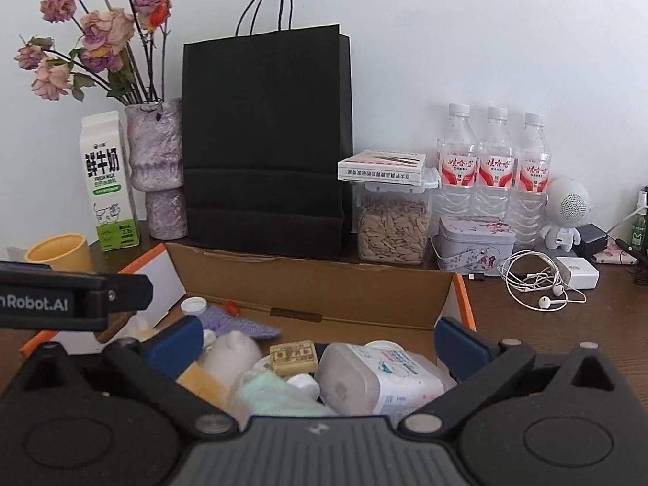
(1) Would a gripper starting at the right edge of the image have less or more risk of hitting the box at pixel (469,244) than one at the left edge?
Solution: More
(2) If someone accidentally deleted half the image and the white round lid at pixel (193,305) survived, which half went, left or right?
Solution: Right
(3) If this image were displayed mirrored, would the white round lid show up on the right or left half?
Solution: Right
